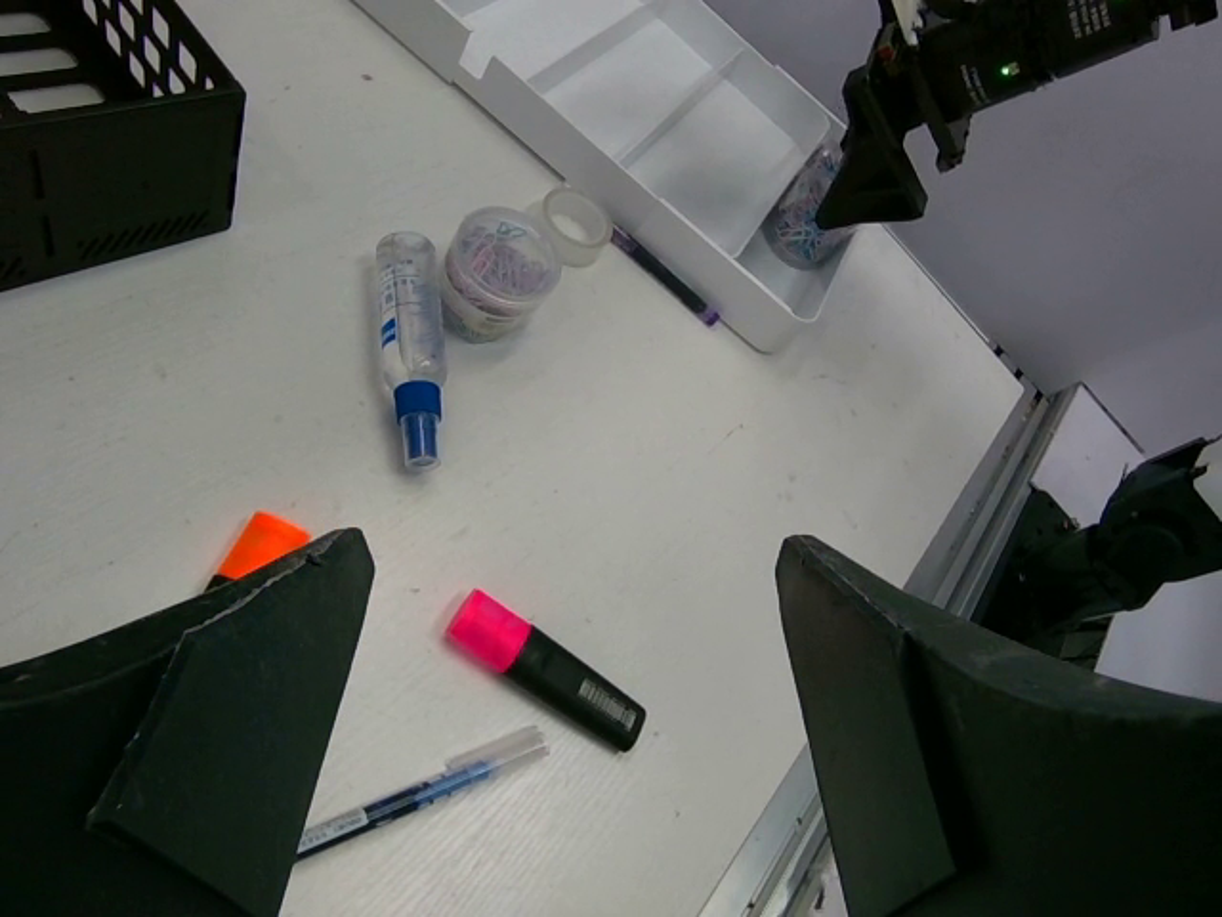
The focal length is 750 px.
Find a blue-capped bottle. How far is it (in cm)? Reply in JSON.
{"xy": [409, 304], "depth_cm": 37.8}
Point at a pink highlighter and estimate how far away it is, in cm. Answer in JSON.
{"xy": [485, 629], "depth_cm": 33.9}
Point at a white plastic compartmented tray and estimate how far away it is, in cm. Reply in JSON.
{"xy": [646, 104], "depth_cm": 60.2}
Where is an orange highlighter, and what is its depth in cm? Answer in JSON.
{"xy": [270, 535], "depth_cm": 31.3}
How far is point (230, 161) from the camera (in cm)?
34.2
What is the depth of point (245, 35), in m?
0.44
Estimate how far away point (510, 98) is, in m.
0.49
